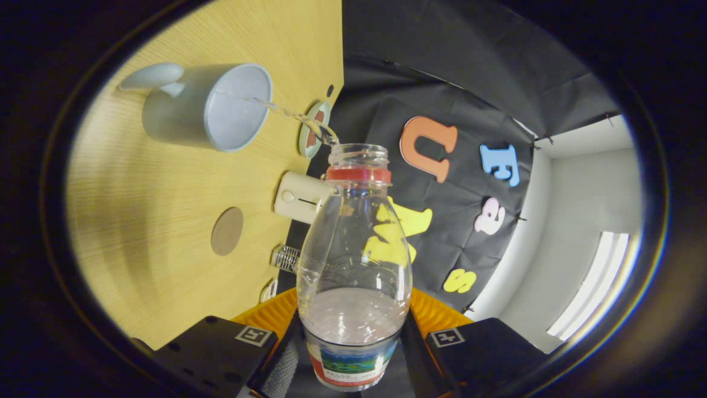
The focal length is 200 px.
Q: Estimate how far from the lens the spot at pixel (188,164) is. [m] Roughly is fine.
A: The spot at pixel (188,164) appears at a camera distance of 0.16 m.
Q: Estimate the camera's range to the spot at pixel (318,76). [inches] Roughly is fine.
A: The spot at pixel (318,76) sits 17 in from the camera.
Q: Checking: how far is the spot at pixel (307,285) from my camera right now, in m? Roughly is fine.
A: In camera coordinates, the spot at pixel (307,285) has a depth of 0.09 m.
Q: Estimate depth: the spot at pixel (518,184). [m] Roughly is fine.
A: The spot at pixel (518,184) lies at roughly 0.98 m from the camera.
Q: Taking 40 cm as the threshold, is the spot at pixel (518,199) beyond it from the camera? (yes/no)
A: yes
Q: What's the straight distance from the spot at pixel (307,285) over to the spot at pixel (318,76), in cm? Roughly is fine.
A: distance from the spot at pixel (307,285) to the spot at pixel (318,76) is roughly 56 cm
